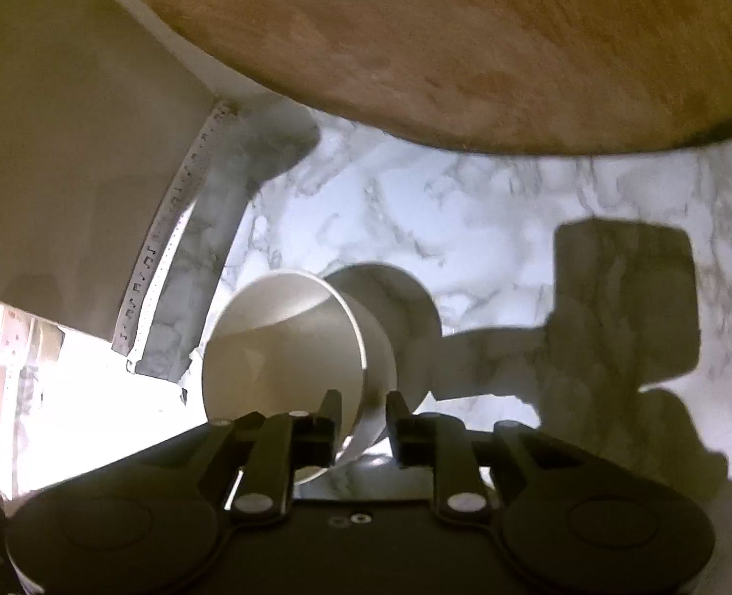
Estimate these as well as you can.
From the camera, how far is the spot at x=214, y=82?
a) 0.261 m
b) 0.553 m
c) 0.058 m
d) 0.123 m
a
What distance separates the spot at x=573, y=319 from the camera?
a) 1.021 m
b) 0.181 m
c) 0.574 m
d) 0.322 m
b
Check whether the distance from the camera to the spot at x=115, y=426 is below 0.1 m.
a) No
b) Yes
a
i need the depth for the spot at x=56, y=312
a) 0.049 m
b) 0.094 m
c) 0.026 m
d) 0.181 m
d
